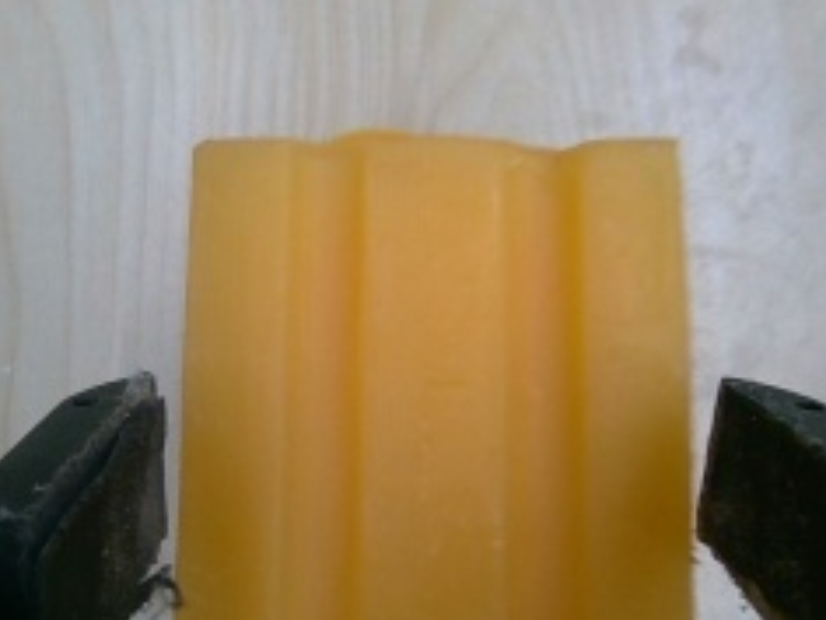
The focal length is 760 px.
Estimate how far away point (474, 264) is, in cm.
10.6
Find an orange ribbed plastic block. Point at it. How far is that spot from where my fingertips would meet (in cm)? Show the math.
Where the fingertips would meet: pixel (432, 425), depth ≈ 11.4 cm
Orange ribbed plastic block: pixel (432, 464), depth ≈ 10.3 cm
Ahead = object depth − fingertip depth = 10.3 − 11.4 = -1.1 cm
Right of the fingertips ≈ -0.1 cm
Down from the fingertips ≈ 0.5 cm
Distance = √(ahead² + right² + down²) = √((-1.1)² + (-0.1)² + 0.5²) = 1.2 cm
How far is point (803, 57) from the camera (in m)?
0.198
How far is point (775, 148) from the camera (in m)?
0.195
